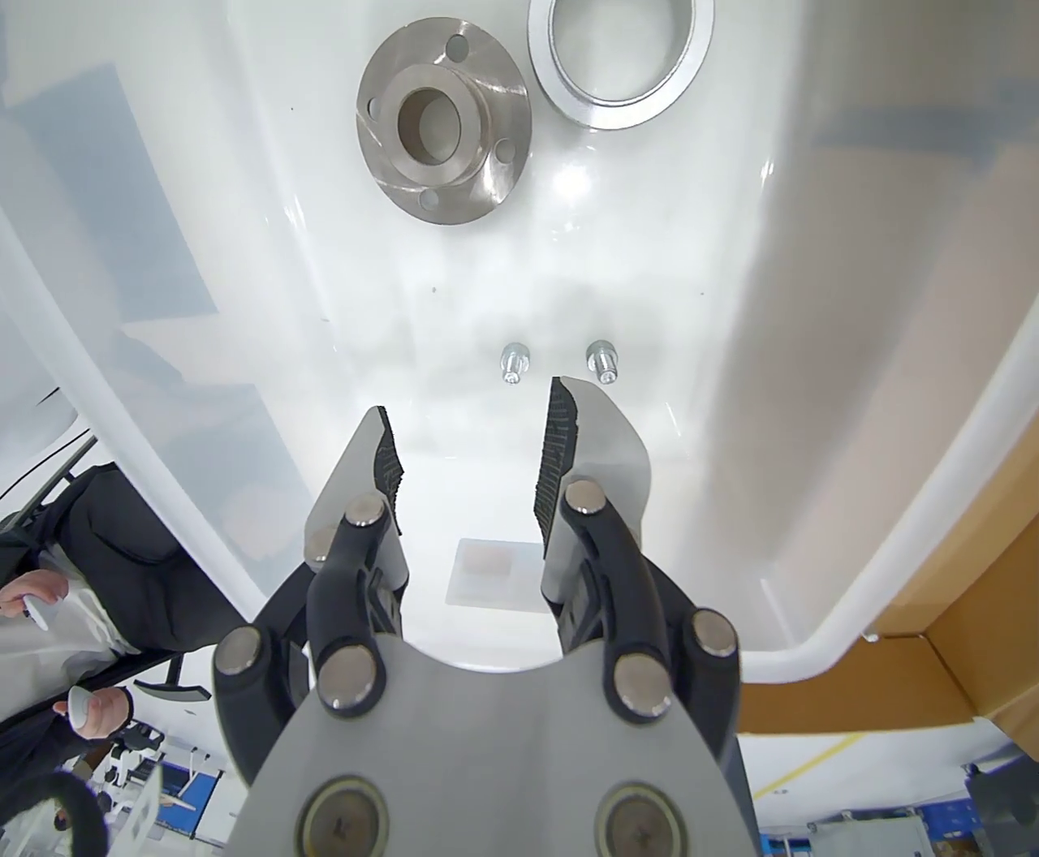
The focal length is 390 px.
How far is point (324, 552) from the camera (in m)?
0.080
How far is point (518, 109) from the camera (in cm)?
11.4
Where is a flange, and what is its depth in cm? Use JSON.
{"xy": [431, 61], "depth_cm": 10.7}
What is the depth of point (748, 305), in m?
0.143
